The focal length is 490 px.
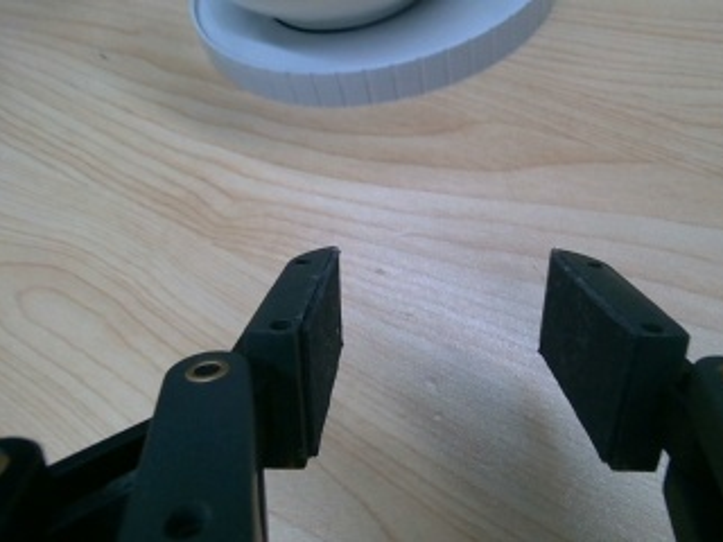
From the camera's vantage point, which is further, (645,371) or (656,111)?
(656,111)

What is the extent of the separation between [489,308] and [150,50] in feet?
0.68

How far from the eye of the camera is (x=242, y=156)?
0.19 meters

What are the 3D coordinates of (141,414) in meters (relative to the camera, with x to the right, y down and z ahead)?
(-0.060, 0.040, 0.140)

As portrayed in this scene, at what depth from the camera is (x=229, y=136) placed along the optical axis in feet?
0.64

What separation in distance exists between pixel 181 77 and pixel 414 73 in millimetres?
109

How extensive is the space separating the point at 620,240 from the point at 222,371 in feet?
0.38

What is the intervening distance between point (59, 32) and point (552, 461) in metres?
0.31

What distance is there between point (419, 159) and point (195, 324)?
90 mm

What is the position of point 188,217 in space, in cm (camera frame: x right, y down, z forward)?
(-6.0, -1.8, 17.6)

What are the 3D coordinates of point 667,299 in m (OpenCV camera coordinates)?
(0.082, 0.008, 0.124)

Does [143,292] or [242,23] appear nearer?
[143,292]

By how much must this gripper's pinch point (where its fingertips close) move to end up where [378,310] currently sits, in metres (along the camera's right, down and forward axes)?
(-0.013, 0.005, 0.030)

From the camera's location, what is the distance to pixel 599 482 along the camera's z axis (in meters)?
0.11

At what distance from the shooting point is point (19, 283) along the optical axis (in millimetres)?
177

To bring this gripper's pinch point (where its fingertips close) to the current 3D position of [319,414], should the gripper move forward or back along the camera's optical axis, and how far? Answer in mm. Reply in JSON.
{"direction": "back", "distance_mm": 27}

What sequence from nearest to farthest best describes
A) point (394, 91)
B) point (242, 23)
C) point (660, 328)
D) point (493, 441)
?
point (660, 328)
point (493, 441)
point (394, 91)
point (242, 23)

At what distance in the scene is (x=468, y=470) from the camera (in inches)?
4.49

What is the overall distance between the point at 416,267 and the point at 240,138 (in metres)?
0.09

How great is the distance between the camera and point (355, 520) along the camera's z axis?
0.11m

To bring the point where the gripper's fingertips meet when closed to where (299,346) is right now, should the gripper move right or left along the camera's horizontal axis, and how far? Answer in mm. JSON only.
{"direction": "left", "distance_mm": 28}

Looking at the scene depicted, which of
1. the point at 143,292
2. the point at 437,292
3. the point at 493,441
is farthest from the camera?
the point at 143,292

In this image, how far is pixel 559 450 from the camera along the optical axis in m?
0.11

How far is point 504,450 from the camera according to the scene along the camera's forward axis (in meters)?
0.11

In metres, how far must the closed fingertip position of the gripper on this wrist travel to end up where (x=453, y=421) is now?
0.03

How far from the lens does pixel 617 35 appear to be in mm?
183

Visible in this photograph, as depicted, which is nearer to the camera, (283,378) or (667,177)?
(283,378)
